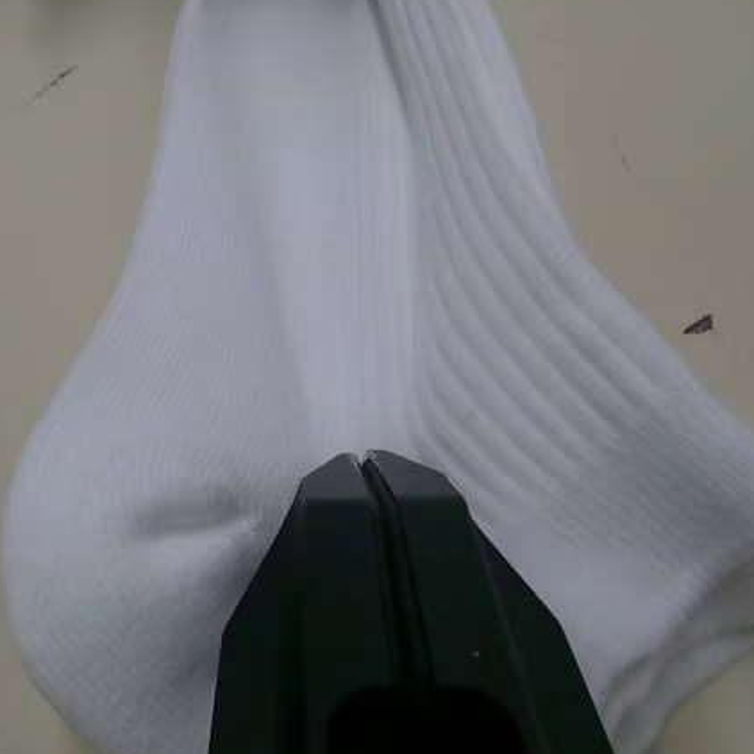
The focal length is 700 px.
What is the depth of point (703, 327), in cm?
11.2
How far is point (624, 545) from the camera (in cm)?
8.4
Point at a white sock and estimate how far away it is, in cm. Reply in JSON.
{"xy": [356, 276], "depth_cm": 11.9}
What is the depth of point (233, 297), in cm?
11.5
